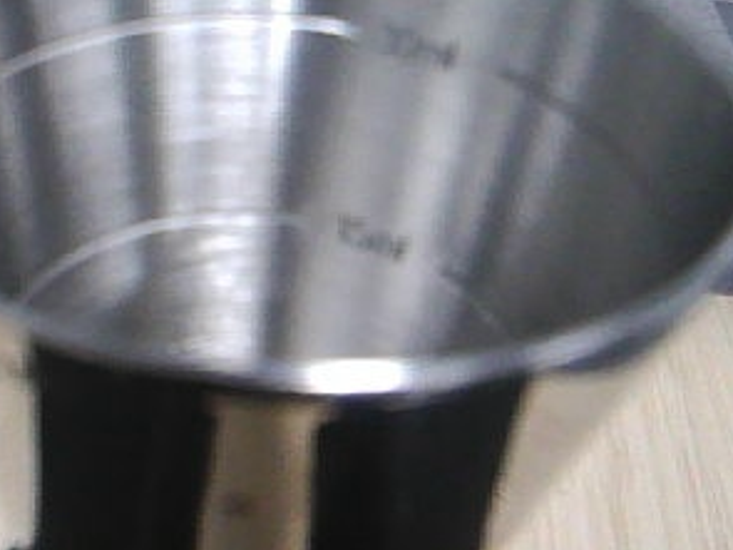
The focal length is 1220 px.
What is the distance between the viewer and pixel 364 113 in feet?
0.300

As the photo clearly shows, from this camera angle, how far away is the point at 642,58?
0.240 feet

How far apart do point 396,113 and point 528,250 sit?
1.4 centimetres

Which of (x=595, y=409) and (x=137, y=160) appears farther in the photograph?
(x=137, y=160)

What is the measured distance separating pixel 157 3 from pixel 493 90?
24 millimetres

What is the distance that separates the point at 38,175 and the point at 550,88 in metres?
0.035

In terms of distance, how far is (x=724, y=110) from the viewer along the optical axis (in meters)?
0.068

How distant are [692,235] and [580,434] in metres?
0.013

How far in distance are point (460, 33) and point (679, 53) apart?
0.017 meters

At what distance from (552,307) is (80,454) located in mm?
44

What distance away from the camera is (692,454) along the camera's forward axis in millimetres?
295

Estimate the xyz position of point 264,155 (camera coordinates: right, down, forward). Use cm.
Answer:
(-0.8, -0.9, 9.5)

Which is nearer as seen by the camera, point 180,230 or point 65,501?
point 65,501

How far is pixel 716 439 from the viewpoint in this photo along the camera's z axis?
30.1 cm

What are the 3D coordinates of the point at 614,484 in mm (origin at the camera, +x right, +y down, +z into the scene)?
(54, 46, 284)

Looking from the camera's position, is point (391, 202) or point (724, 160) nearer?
point (724, 160)

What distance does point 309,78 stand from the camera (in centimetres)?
9.0

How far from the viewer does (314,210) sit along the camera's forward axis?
9.8 cm

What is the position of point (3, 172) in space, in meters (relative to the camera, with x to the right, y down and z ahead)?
(-0.024, -0.007, 0.080)

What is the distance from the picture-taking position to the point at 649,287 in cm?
7.4

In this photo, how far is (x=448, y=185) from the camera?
0.092m
